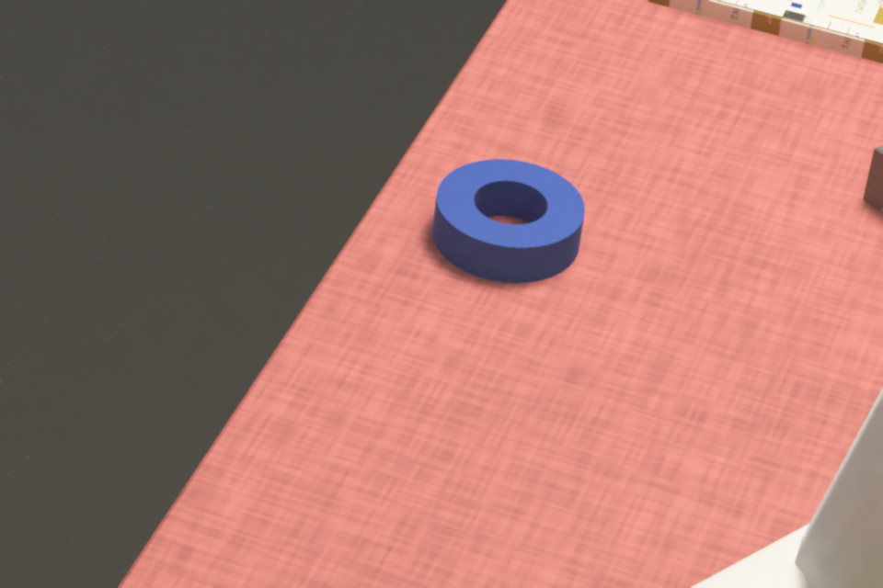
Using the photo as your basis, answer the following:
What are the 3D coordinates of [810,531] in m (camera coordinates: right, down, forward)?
(0.108, 0.070, 0.926)

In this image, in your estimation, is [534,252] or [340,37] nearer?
[534,252]

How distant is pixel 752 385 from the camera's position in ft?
4.266

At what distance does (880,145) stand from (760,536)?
0.245 m

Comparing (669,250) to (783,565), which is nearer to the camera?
(783,565)

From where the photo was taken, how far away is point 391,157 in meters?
2.637

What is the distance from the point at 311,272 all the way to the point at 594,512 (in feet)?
4.224

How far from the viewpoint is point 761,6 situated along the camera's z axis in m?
1.515

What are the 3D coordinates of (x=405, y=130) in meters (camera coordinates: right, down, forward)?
(-0.031, -0.139, 2.671)

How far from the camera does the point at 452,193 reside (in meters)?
1.354

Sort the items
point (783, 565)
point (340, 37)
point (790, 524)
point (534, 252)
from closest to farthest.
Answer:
1. point (783, 565)
2. point (790, 524)
3. point (534, 252)
4. point (340, 37)

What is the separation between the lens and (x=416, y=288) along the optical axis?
1.329 m

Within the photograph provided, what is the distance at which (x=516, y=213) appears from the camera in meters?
1.375

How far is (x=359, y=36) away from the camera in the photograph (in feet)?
9.116

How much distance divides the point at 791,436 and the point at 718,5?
12.22 inches

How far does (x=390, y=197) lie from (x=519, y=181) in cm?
5.8

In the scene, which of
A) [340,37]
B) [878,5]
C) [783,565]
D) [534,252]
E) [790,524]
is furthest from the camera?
[340,37]

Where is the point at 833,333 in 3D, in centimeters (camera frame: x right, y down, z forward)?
(16.6, 1.7, 133.4)

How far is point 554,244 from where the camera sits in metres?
1.334

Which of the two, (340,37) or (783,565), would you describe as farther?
(340,37)

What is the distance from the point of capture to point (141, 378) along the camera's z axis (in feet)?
7.797

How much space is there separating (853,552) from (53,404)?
1.501m

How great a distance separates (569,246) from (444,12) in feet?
4.917
